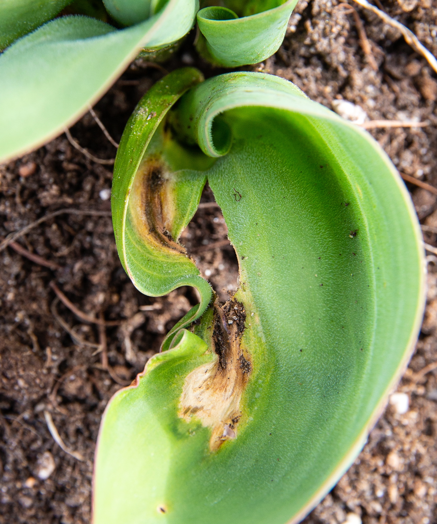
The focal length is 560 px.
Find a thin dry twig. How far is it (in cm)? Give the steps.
Position in the image: (79, 312)
Opposite edges: (49, 284), (117, 325)
Apparent size = √((117 − 49)² + (325 − 284)²) = 79 px
True size ≈ 1.8 cm
Distance from the camera = focal length × true size / apparent size = 560 × 1.8 / 79 = 12.8 cm
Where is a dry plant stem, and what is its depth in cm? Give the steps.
Position in the image: (105, 353)
Opposite edges: (100, 311), (118, 384)
Apparent size = √((118 − 100)² + (384 − 311)²) = 75 px
True size ≈ 1.8 cm
Distance from the camera = focal length × true size / apparent size = 560 × 1.8 / 75 = 13.4 cm
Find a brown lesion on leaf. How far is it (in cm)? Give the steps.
Position in the image: (219, 377)
Opposite edges: (210, 448), (234, 300)
Apparent size = √((234 − 210)² + (448 − 300)²) = 150 px
True size ≈ 2.7 cm
Distance from the camera = focal length × true size / apparent size = 560 × 2.7 / 150 = 10.1 cm
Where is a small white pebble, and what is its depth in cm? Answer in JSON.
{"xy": [350, 111], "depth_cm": 12.4}
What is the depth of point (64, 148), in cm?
12.2
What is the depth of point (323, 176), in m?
0.092
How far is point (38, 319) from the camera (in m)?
0.128
